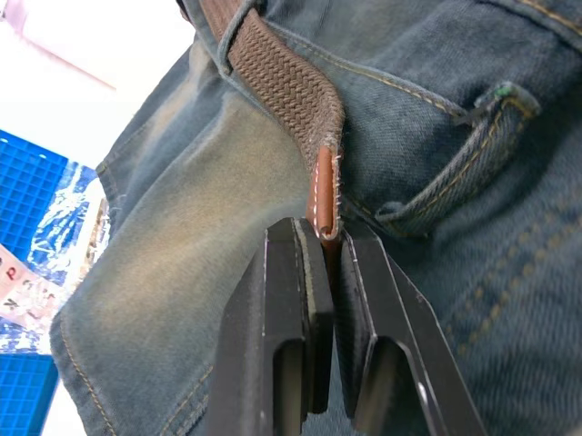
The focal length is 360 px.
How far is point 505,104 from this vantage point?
0.075 metres

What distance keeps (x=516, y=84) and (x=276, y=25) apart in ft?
0.342

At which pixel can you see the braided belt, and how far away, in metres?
[289,84], 0.126 metres

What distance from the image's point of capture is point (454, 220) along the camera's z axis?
8.9 cm

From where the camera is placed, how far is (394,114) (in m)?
0.095

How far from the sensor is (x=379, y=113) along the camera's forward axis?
3.90 inches

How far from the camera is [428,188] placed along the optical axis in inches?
3.46

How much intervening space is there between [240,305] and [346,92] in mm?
78

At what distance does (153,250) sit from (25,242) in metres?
0.358

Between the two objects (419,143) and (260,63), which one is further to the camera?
(260,63)

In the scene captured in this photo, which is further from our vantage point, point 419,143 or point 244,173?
point 244,173

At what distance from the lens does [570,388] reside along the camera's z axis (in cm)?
6.8

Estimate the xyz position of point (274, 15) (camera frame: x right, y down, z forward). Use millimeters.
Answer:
(-7, -86, 152)

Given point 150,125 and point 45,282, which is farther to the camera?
point 45,282

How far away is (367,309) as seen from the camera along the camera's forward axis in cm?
6.1

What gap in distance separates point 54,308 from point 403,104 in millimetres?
445

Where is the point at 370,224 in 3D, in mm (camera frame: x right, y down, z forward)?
(23, 2, 101)

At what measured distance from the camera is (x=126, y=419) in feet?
0.397
